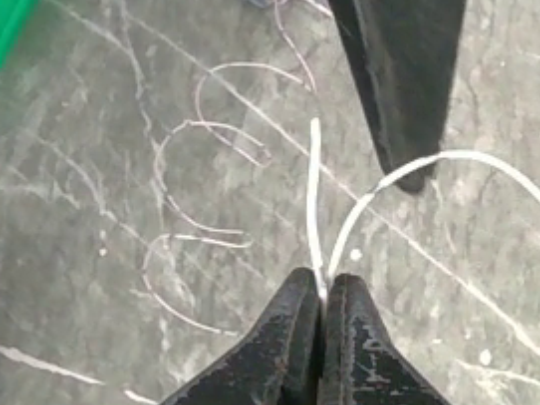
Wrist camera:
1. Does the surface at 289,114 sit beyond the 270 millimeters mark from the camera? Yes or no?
yes
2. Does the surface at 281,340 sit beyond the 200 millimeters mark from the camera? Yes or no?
no
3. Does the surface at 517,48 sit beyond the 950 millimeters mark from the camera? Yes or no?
no
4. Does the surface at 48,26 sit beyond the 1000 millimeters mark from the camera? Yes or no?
no
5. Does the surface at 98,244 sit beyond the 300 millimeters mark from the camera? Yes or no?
yes
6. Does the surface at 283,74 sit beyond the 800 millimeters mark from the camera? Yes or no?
no
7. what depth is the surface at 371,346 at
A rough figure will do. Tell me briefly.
Depth: 105 millimeters.
